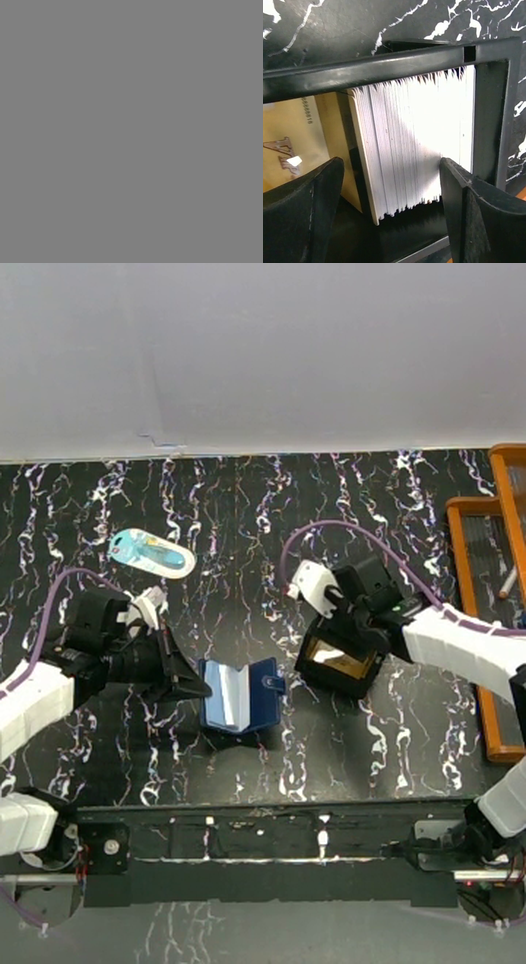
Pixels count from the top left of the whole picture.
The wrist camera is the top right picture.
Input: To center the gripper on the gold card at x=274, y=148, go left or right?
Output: Left
